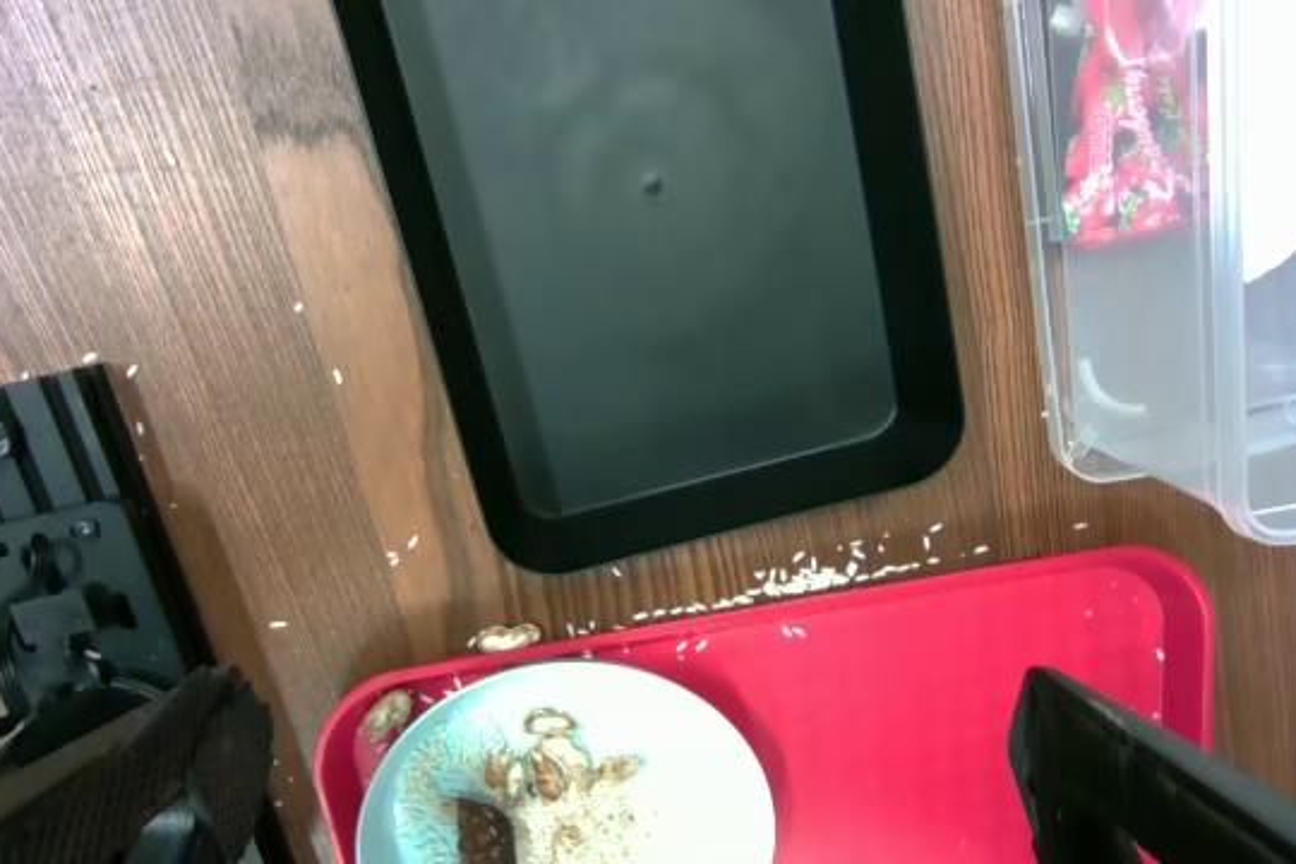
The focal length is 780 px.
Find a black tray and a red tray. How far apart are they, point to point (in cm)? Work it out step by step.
Black tray: pixel (651, 154), depth ~ 30.8 cm
Red tray: pixel (870, 699), depth ~ 36.5 cm
Offset across the image ~ 25.7 cm
Depth offset = 36.5 - 30.8 = 5.7 cm
Total distance = sqrt(offset across the image**2 + depth offset**2) = sqrt(25.7**2 + 5.7**2) = 26.3 cm
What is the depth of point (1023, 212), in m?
0.326
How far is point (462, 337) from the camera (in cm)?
31.4
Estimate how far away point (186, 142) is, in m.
0.295
